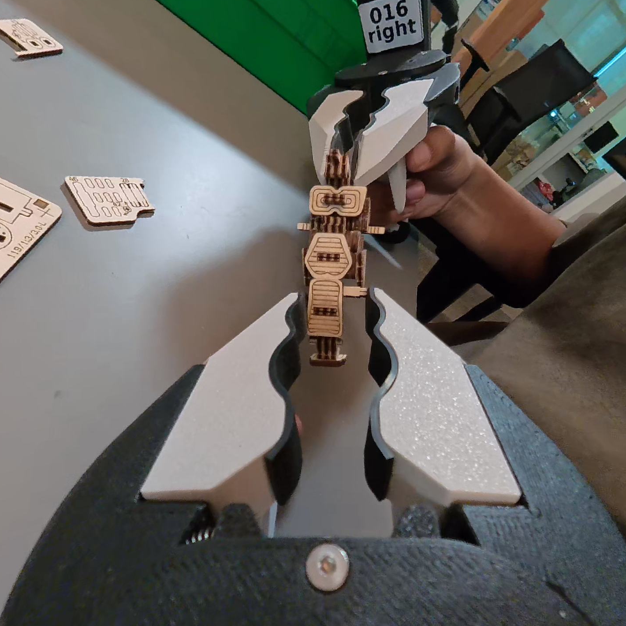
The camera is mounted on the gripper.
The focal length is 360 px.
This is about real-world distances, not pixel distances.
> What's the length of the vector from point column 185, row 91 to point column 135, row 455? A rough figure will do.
About 290 mm.
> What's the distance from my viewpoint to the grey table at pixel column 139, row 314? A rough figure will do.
It's about 167 mm away.
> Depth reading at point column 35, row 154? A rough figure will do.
The camera is 181 mm from point column 35, row 154.
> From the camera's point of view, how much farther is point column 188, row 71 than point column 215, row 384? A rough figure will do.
Point column 188, row 71 is 209 mm farther back.
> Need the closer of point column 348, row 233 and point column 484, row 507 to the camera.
The nearer one is point column 484, row 507.
